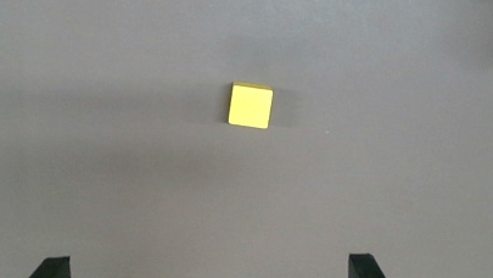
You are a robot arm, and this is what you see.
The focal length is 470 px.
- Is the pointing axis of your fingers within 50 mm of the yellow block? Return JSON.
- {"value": true}
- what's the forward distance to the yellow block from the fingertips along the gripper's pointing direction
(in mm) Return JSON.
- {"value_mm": 427}
